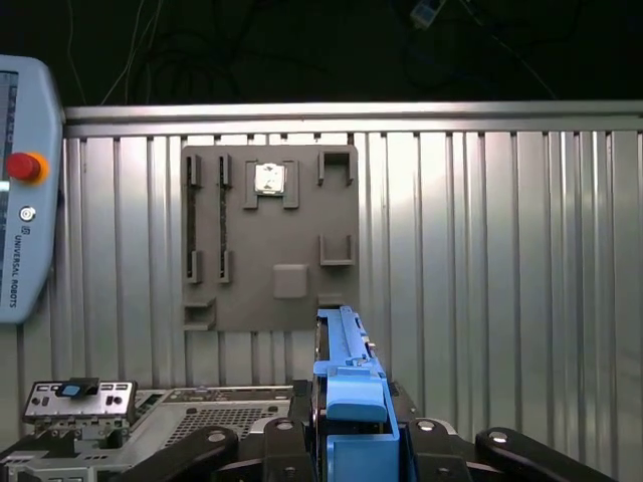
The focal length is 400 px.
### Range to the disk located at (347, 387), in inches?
4.9in

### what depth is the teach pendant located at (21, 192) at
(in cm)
43.1cm

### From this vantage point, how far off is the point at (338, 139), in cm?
47.6cm

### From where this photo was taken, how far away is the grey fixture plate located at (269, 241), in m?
0.465m

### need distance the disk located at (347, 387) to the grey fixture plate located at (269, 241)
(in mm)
350mm

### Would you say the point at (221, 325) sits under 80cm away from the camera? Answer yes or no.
yes

